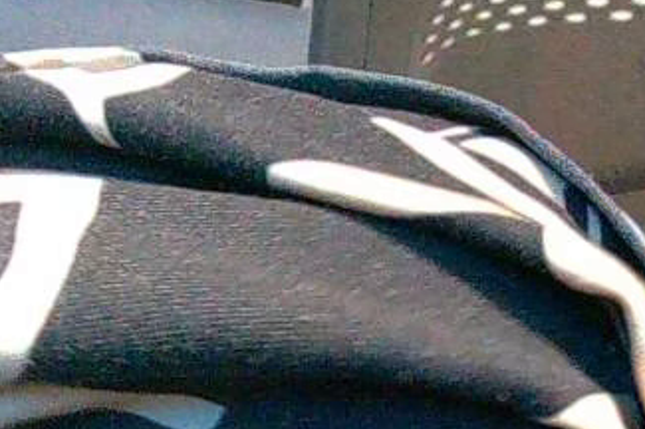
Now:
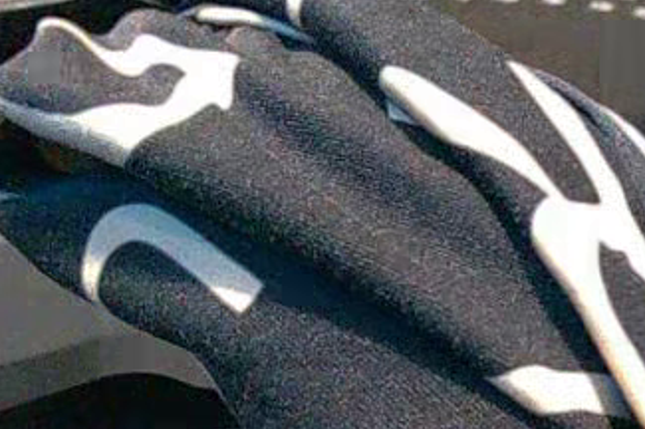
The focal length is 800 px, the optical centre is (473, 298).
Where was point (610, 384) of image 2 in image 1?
moved
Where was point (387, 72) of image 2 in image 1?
moved
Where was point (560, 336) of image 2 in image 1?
moved
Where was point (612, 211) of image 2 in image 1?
moved
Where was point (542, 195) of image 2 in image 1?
moved
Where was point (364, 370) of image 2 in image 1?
moved
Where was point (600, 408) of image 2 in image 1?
moved
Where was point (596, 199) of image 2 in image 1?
moved
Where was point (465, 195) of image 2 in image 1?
moved
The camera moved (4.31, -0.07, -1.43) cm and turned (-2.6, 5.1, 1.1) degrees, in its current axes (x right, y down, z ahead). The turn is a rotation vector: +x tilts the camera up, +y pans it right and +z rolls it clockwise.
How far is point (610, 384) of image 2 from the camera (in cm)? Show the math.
Same point in image 1: it moved, so can't triangulate
Estimated depth ~ 7.2 cm
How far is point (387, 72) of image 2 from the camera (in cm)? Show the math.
Same point in image 1: it moved, so can't triangulate
Estimated depth ~ 7.9 cm
